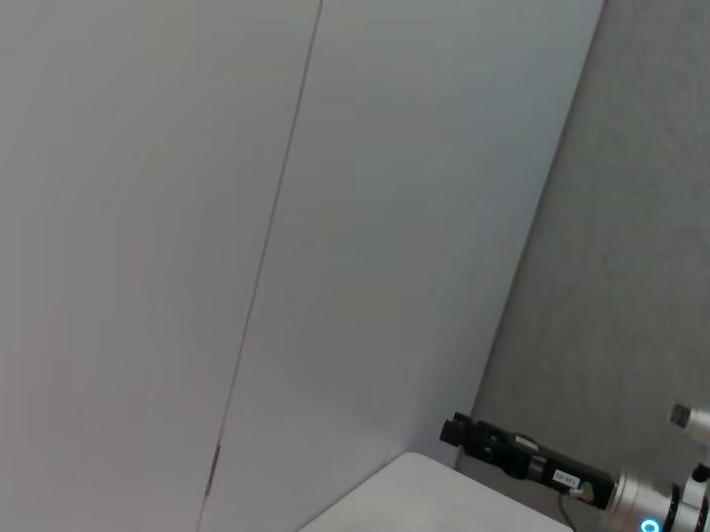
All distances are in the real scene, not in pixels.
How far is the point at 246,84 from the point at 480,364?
84.5 centimetres

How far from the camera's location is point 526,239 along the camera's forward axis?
115.6 centimetres

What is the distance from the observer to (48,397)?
1.165 feet

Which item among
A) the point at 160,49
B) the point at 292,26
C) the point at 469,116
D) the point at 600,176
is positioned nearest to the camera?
the point at 160,49

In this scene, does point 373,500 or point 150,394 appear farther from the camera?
point 373,500

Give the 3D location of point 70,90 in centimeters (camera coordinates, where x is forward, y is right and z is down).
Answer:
(31.0, -12.6, -8.1)

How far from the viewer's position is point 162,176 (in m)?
0.376

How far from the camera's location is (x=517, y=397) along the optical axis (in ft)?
3.965

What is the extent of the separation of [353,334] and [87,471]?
1.016 ft

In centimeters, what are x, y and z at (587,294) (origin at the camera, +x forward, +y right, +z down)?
(113.6, 40.0, 4.2)

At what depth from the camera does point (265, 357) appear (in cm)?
53.0

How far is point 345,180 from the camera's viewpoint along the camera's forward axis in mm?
555

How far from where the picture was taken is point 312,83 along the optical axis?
1.553ft

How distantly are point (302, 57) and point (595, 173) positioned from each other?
78.8cm

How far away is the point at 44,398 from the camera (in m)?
0.353

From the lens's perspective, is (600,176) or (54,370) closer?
(54,370)

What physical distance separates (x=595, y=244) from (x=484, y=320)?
0.757 ft

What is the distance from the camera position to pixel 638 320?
3.625ft

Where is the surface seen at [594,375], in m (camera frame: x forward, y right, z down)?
(1.146, 0.415, 0.179)

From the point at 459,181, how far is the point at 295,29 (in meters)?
0.387

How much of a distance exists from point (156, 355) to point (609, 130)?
90.7 centimetres

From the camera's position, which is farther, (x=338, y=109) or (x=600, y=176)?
(x=600, y=176)

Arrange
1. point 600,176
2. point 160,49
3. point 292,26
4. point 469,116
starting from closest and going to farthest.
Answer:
point 160,49
point 292,26
point 469,116
point 600,176
